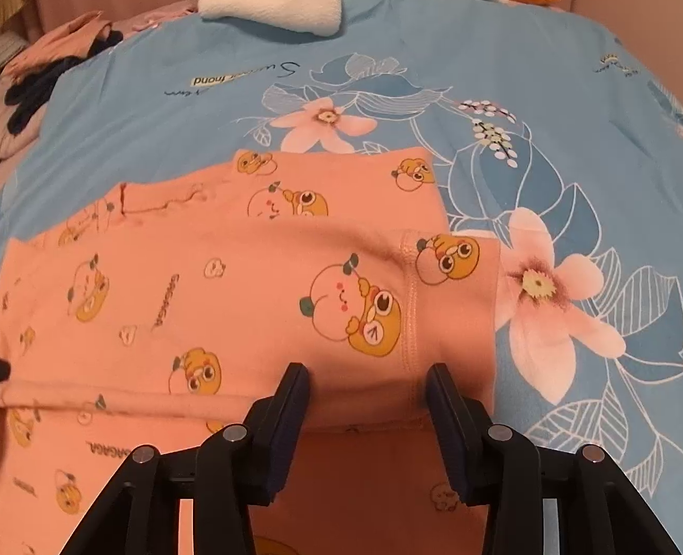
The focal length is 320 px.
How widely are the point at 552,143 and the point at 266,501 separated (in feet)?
0.955

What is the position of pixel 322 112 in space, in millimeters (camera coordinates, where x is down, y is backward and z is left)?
(-134, -241, 18)

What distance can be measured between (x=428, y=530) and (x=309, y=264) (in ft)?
0.411

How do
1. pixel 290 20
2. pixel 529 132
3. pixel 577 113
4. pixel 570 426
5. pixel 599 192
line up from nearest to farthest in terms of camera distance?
pixel 570 426 < pixel 599 192 < pixel 529 132 < pixel 577 113 < pixel 290 20

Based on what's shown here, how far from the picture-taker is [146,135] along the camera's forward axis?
27.5 centimetres

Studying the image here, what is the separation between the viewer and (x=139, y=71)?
1.222 feet

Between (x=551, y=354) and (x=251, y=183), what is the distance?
190 millimetres

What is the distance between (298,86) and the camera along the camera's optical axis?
289 millimetres

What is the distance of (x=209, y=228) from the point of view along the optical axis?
17.8cm

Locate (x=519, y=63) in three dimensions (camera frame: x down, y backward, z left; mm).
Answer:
(-256, -278, -201)

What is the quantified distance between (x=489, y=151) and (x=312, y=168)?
0.119 metres

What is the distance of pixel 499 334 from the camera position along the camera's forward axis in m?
0.128

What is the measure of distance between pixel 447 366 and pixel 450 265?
0.042 meters

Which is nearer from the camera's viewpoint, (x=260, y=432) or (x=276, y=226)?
(x=260, y=432)

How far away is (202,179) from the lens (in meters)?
0.211

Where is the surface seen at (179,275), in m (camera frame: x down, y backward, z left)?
(-0.002, -0.162, 0.089)

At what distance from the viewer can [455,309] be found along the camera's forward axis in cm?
12.5

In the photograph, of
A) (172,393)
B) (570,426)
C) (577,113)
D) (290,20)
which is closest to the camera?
(570,426)

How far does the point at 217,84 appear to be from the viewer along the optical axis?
0.323m

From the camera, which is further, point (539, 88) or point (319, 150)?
point (539, 88)

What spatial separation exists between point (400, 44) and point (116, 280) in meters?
0.374

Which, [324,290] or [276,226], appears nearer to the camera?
[324,290]

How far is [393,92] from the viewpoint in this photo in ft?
0.836
